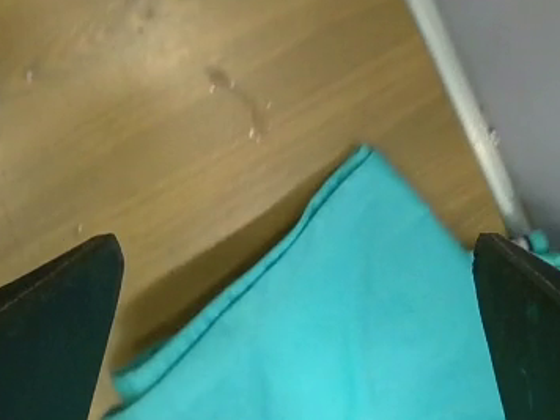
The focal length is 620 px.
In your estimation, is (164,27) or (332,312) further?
(332,312)

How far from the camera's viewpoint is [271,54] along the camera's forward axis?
1.232ft

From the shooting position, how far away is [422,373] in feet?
1.332

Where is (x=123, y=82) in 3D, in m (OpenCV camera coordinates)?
(-0.090, -0.074, 0.359)

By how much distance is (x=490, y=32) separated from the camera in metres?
0.375

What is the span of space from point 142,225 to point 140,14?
0.123m

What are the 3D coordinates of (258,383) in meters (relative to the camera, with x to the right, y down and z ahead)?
(-0.012, 0.105, 0.384)

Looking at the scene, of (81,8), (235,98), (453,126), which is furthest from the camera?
(453,126)

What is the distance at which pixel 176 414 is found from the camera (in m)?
0.351

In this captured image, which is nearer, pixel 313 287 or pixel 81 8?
pixel 81 8

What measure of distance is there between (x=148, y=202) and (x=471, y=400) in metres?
0.249

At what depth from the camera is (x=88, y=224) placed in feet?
1.212

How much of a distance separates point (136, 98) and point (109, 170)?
4.5 cm

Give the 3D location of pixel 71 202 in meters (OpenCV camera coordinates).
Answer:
(-0.120, -0.005, 0.365)

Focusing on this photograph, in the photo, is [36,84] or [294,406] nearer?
[36,84]

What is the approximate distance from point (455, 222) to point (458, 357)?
9.0 cm

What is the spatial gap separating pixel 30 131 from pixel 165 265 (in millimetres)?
109

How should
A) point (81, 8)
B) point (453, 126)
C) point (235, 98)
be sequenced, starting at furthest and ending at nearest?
point (453, 126)
point (235, 98)
point (81, 8)

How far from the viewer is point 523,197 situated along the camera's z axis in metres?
0.437

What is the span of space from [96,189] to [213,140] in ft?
0.240

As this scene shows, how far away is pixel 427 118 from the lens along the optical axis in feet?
1.333

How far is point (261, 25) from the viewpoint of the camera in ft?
1.218

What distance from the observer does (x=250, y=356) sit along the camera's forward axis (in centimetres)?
37.7
